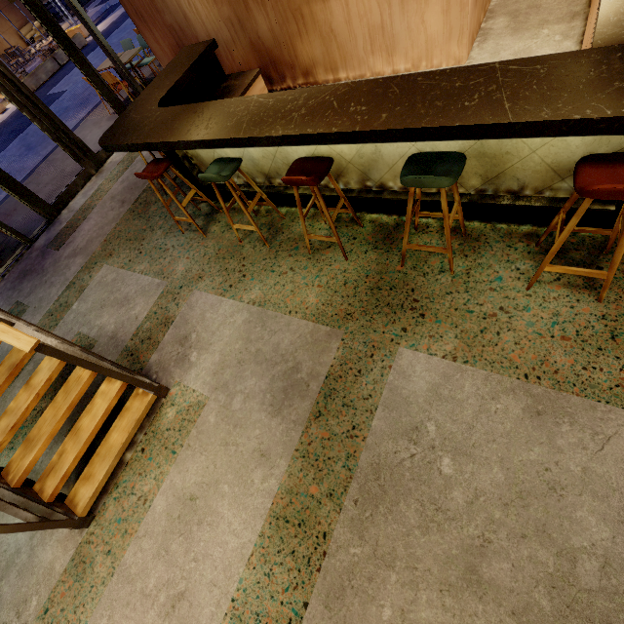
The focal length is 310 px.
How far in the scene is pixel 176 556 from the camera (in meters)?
2.38

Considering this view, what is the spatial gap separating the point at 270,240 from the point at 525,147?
2523 mm

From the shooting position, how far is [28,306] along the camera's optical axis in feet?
15.9

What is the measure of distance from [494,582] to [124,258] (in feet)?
17.3

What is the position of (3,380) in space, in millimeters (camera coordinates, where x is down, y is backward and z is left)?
(617, -2801, 2770)

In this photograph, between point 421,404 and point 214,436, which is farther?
point 214,436

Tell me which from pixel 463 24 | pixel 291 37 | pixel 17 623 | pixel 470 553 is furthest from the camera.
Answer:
pixel 291 37

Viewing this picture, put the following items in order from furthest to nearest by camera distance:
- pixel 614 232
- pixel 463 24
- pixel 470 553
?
pixel 463 24 > pixel 614 232 > pixel 470 553

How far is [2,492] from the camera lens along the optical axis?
2570 millimetres

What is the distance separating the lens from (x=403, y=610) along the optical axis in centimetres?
182

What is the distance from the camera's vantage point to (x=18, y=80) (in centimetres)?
525

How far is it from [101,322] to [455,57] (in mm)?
5734

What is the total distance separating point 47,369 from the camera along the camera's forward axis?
293 centimetres

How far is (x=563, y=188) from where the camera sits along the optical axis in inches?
95.0

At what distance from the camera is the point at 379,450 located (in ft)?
7.39

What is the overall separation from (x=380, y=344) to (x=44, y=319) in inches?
192

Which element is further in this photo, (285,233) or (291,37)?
(291,37)

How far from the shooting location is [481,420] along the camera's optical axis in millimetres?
2131

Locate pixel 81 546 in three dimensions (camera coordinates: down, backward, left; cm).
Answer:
(201, -268, 198)

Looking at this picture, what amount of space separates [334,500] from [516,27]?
5918mm

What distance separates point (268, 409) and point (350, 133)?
2.25 metres

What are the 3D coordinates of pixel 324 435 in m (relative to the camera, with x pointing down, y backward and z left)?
(0.96, -2.44, -0.10)

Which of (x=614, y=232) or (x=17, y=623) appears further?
(x=17, y=623)
